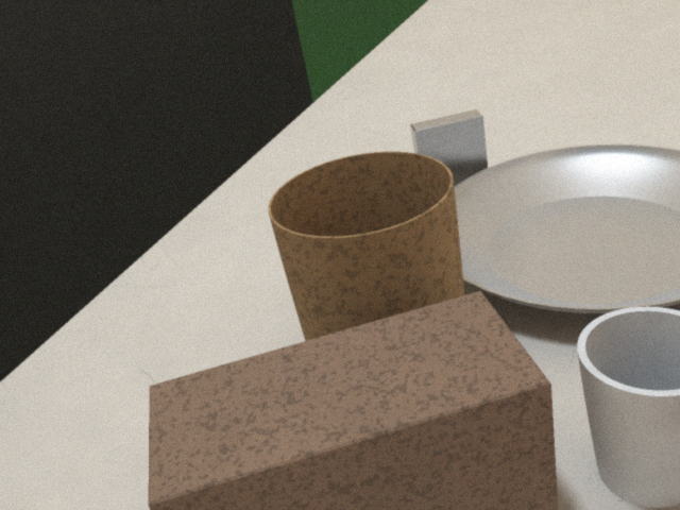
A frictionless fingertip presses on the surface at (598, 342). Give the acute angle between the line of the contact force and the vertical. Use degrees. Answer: 85°
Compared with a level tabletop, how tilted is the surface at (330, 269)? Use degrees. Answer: 89°
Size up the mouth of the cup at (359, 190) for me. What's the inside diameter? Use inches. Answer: 3.4 inches
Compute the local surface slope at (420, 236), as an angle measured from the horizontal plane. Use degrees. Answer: 89°
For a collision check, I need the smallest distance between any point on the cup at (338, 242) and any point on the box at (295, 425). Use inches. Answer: 1.2 inches
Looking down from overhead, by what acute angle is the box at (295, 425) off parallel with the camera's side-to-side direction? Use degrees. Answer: 13°
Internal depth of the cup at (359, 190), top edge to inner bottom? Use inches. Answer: 3.6 inches
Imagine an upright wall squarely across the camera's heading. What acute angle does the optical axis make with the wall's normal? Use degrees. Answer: 30°
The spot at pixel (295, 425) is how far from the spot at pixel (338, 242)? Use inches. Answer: 3.6 inches
